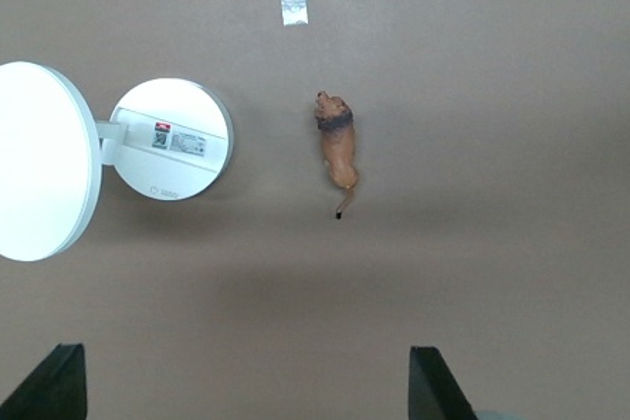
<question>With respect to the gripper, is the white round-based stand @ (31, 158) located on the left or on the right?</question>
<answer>Left</answer>
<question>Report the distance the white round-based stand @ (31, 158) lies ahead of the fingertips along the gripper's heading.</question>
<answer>Roughly 15.9 centimetres</answer>
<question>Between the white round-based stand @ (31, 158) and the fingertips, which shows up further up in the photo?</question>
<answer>The white round-based stand @ (31, 158)</answer>
